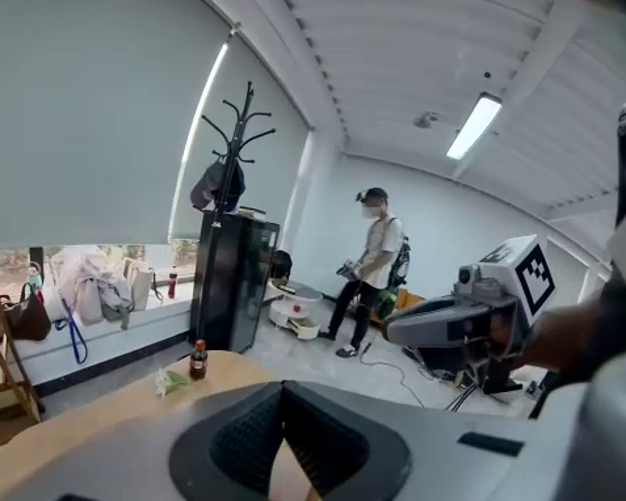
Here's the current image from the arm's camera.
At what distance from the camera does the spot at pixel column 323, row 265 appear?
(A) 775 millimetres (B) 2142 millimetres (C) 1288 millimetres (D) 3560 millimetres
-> D
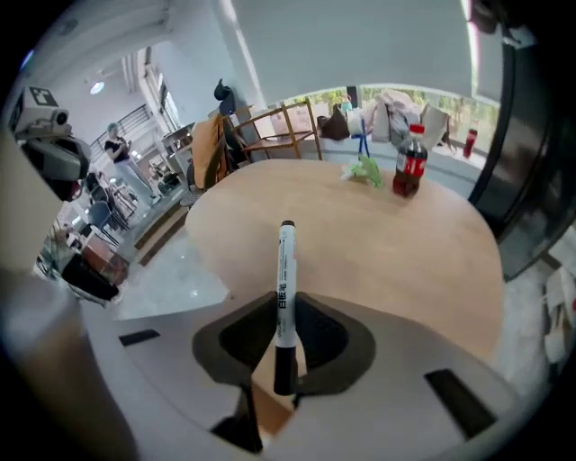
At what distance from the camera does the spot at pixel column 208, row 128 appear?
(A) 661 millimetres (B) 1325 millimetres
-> A
